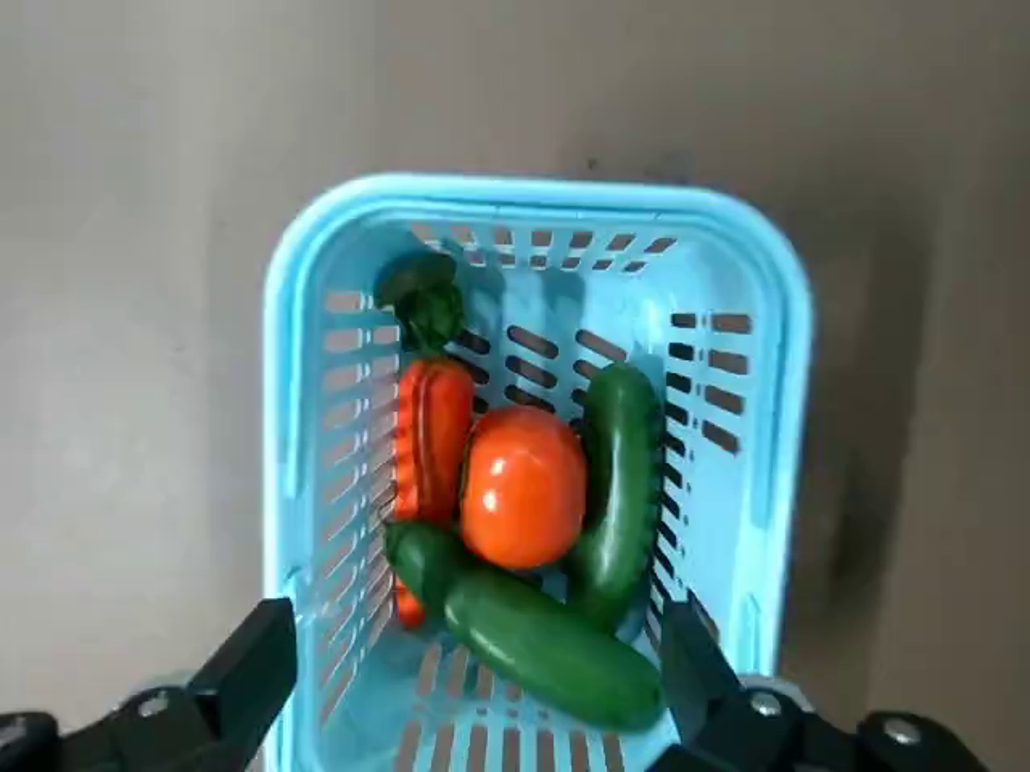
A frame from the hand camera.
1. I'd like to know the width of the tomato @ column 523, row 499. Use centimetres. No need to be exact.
About 6 centimetres across.
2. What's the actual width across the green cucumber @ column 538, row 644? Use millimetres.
46 millimetres wide.
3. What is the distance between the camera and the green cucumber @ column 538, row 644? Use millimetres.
Its depth is about 316 millimetres.
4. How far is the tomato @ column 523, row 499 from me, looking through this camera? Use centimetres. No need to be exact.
It's about 31 centimetres away.
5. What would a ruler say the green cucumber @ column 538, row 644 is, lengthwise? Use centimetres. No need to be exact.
Somewhere around 17 centimetres.
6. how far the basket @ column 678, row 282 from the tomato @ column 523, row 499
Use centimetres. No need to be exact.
Looks like 13 centimetres.
